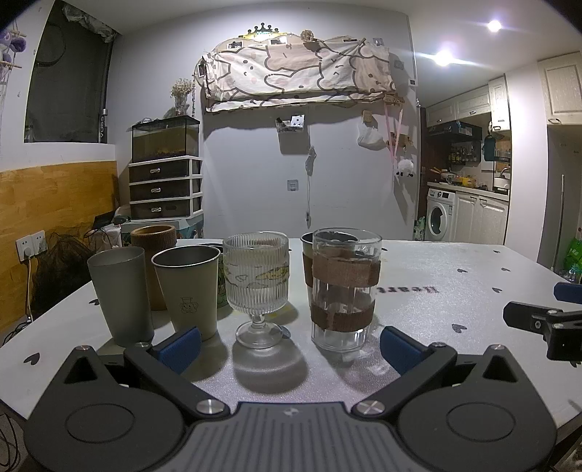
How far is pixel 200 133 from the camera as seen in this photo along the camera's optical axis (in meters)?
1.25

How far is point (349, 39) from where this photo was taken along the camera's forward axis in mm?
1047

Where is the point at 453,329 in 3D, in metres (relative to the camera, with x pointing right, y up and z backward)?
(0.233, -0.093, -0.330)

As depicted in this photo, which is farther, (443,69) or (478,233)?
(478,233)

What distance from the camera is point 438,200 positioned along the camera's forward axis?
288.6cm

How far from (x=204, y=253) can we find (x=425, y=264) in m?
0.50

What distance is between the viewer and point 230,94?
1.14 m

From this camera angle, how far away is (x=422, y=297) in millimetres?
428

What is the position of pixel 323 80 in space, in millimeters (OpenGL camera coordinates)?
(164, 916, -1116)

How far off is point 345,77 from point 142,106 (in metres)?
1.12

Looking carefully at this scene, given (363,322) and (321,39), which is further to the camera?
(321,39)

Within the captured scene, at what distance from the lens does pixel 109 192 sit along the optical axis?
49.84 inches

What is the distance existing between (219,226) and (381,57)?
1.27 meters

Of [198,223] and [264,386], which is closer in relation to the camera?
[264,386]

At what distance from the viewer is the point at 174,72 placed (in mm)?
1121

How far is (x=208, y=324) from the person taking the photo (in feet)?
1.04

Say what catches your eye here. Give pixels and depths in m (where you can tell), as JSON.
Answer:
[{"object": "brown cylinder cup", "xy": [153, 240], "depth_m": 0.351}, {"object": "ribbed stemmed glass", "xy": [256, 287]}, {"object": "grey tumbler", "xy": [118, 291], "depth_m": 0.264}, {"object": "white table", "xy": [455, 276], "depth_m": 0.516}, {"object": "steel cup", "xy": [187, 287], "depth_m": 0.282}, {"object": "tank", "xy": [165, 140], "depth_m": 1.098}]

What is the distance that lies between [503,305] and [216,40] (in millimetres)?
1672
